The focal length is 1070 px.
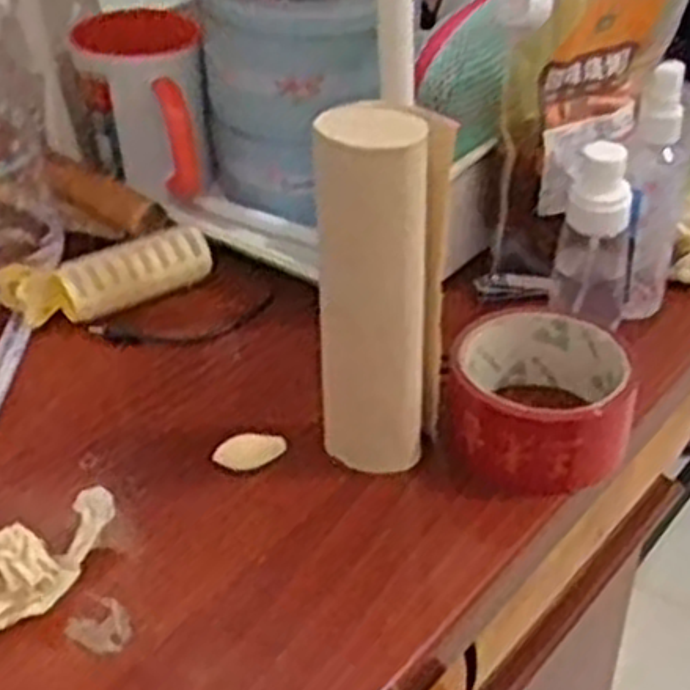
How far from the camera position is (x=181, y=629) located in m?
0.443

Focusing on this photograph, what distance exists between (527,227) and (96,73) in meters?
0.279

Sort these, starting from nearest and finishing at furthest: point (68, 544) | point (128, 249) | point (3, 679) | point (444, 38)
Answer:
point (3, 679)
point (68, 544)
point (444, 38)
point (128, 249)

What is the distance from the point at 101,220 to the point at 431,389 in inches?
10.71

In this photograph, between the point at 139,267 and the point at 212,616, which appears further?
the point at 139,267

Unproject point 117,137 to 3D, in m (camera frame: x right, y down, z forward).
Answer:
(-0.141, -0.128, 0.708)

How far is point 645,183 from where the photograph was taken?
0.563m

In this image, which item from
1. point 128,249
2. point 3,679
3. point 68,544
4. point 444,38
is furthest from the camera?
point 128,249

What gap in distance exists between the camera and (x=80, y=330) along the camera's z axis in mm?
606

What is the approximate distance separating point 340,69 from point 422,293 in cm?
21.7

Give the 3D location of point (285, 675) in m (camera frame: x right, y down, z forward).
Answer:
(-0.024, 0.132, 0.421)

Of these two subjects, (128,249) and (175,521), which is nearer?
(175,521)

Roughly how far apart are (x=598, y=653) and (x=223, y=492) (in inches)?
22.72

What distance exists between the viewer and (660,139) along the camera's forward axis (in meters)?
0.550

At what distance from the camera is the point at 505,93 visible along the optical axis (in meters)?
0.570

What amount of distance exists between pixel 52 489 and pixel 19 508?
0.016m

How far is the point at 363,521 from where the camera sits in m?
0.484

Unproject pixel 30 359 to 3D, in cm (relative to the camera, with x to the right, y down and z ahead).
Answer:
(-16.1, 0.9, 57.5)

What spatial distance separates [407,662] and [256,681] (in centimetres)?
6.1

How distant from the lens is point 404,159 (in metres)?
0.421

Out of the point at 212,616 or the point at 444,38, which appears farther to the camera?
the point at 444,38

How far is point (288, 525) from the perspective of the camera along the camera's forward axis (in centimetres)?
48.4

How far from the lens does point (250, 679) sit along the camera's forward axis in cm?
42.2
